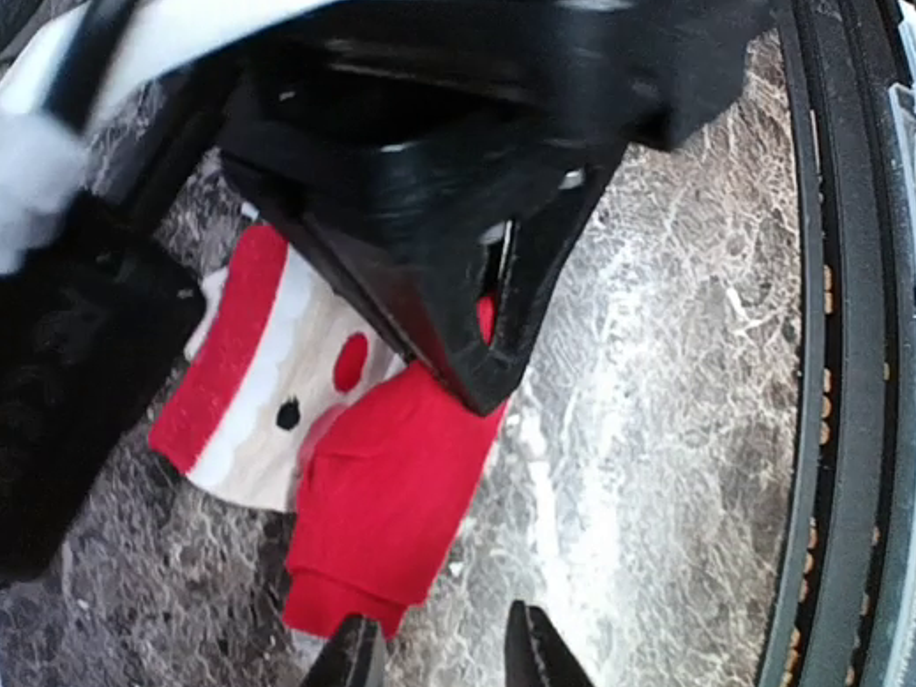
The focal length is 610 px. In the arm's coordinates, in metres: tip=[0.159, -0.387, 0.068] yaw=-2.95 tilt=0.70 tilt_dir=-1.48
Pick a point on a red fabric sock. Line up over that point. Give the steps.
Red fabric sock: at (387, 486)
Where the gripper would land: (430, 598)
Gap right in the picture ≈ -0.009 m
Gap up in the picture ≈ 0.026 m
Picture right, in the arm's axes = (cos(yaw), sin(yaw)) = (cos(-2.95), sin(-2.95)) = (-0.982, -0.190)
Picture up, in the arm's axes = (-sin(yaw), cos(yaw)) = (0.190, -0.982)
Move = gap right × picture right + gap up × picture up = -0.009 × (-0.982, -0.190) + 0.026 × (0.190, -0.982) = (0.014, -0.024) m
Target = tip + move = (0.159, -0.387) + (0.014, -0.024) = (0.173, -0.411) m
Length of the move = √(0.014² + (-0.024)²) = 0.028 m
Lined up already (within 0.02 m)? 0.028 ≥ 0.02, so no
